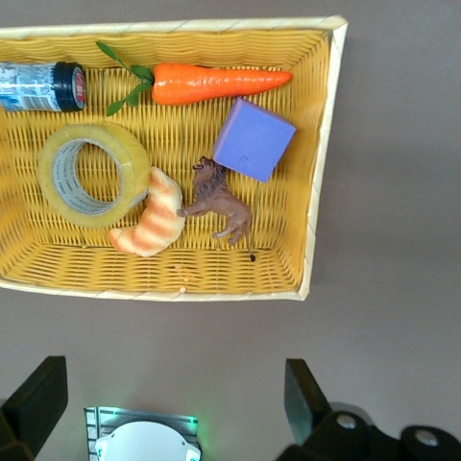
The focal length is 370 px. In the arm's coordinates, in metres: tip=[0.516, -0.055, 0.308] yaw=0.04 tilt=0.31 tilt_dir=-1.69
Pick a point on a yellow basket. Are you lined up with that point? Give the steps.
Yellow basket: at (133, 26)
Going straight down, the gripper lands at: (203, 184)
Offset right in the picture ~ -0.058 m
Offset up in the picture ~ 0.153 m
Picture right, in the arm's axes = (cos(yaw), sin(yaw)) = (cos(0.04), sin(0.04)) = (0.999, 0.040)
Picture up, in the arm's axes = (-sin(yaw), cos(yaw)) = (-0.040, 0.999)
Move = offset right * picture right + offset up * picture up = -0.058 * (0.999, 0.040) + 0.153 * (-0.040, 0.999) = (-0.064, 0.151) m
Goal = tip + move = (0.516, -0.055) + (-0.064, 0.151) = (0.452, 0.096) m
Distance to move = sqrt((-0.064)**2 + 0.151**2) = 0.164 m
Lined up (within 0.02 m)? 0.164 >= 0.02, so no
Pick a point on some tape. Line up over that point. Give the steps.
Tape: at (92, 174)
Going straight down, the gripper lands at: (203, 184)
Offset right in the picture ~ -0.136 m
Offset up in the picture ~ 0.001 m
Picture right, in the arm's axes = (cos(yaw), sin(yaw)) = (cos(0.04), sin(0.04)) = (0.999, 0.040)
Picture up, in the arm's axes = (-sin(yaw), cos(yaw)) = (-0.040, 0.999)
Move = offset right * picture right + offset up * picture up = -0.136 * (0.999, 0.040) + 0.001 * (-0.040, 0.999) = (-0.136, -0.004) m
Goal = tip + move = (0.516, -0.055) + (-0.136, -0.004) = (0.380, -0.059) m
Distance to move = sqrt((-0.136)**2 + (-0.004)**2) = 0.136 m
Lined up already (within 0.02 m)? 0.136 >= 0.02, so no
